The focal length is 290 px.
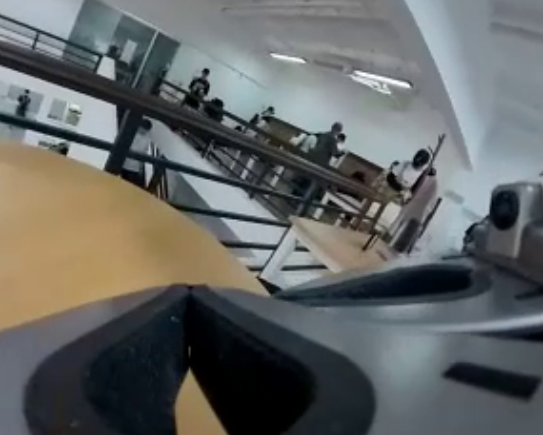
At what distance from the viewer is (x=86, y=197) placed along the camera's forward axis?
571 mm

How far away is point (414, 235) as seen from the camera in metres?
2.452

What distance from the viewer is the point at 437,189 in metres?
2.420

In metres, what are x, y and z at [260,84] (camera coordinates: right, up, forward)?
(-0.145, 2.925, 6.045)

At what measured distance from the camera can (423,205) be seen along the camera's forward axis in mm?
2420

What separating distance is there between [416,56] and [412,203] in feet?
3.939

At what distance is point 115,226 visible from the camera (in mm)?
556

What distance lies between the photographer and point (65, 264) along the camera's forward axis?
38.4cm

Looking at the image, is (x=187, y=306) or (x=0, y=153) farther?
(x=0, y=153)

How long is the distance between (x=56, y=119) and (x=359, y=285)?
20.859 ft

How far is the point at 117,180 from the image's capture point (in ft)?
2.412

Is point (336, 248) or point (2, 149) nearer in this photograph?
point (2, 149)

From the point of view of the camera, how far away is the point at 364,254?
1.567 m

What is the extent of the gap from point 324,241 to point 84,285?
1.149 m

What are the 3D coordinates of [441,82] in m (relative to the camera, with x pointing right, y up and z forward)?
(1.624, 1.121, 2.439)

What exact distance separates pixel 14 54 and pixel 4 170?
0.419 metres

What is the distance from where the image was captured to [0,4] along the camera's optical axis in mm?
2598

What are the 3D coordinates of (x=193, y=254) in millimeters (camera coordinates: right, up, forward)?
(-175, -90, 659)

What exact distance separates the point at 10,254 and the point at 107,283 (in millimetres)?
159

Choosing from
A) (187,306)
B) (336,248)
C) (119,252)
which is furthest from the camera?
(336,248)

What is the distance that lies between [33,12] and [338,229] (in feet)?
19.573

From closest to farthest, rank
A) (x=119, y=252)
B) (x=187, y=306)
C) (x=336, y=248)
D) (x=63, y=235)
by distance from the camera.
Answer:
(x=187, y=306), (x=63, y=235), (x=119, y=252), (x=336, y=248)
